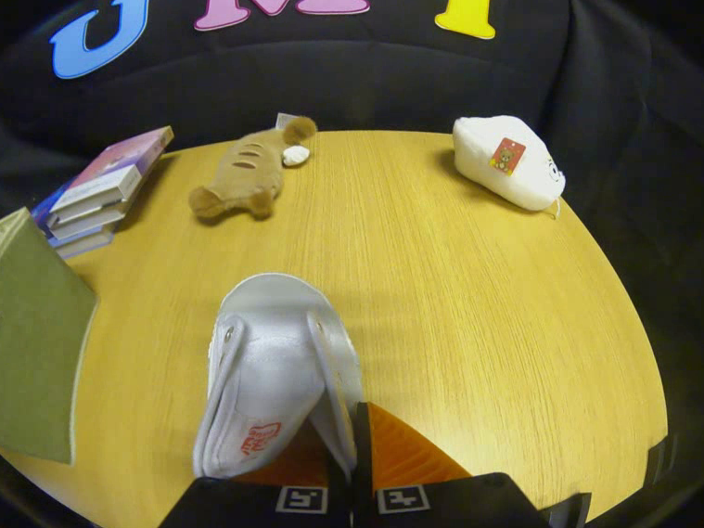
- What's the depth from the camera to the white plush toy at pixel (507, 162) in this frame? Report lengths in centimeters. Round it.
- 33 centimeters.
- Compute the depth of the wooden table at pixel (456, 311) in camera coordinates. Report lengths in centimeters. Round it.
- 28 centimeters.
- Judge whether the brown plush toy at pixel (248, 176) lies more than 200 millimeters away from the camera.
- Yes.
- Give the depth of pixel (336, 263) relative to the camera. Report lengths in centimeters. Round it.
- 33 centimeters.
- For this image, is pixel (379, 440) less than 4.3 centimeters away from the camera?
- No.
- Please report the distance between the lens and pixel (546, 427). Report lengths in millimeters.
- 189 millimeters.
